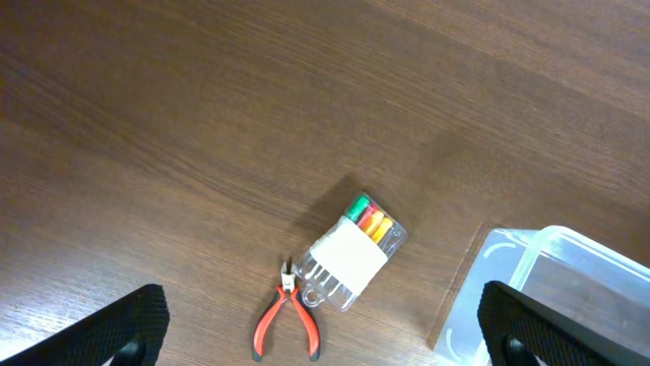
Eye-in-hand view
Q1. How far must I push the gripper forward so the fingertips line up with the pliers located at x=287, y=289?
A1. Around 198 millimeters

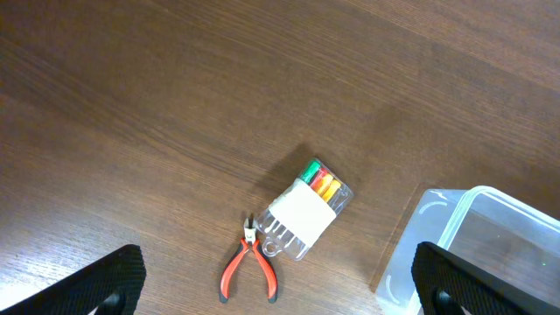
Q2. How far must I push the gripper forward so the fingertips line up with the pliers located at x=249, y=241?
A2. Around 202 millimeters

